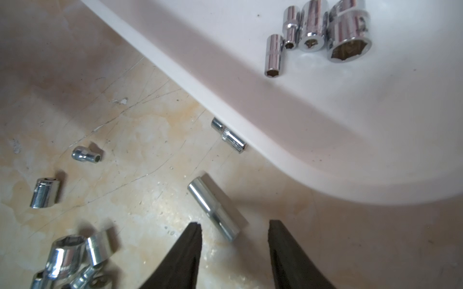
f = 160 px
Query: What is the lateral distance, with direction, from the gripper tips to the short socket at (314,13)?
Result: 5.5 cm right
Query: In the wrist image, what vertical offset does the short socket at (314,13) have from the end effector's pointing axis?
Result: 11.2 cm up
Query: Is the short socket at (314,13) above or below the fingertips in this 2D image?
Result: above
